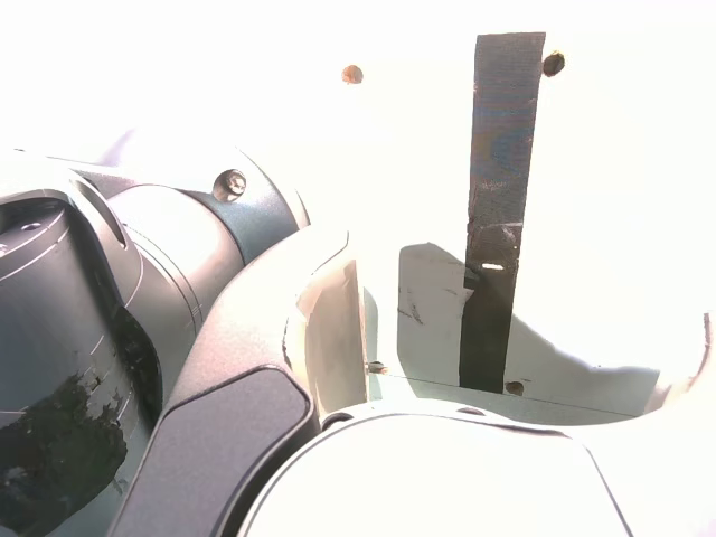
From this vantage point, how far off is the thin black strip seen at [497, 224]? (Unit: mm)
163mm.

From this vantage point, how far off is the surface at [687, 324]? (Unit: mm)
161mm.

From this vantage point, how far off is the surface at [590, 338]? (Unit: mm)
176mm.

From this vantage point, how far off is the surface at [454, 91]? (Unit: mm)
144mm.

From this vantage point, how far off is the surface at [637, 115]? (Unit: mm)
132mm.

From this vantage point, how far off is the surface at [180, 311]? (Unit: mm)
144mm.

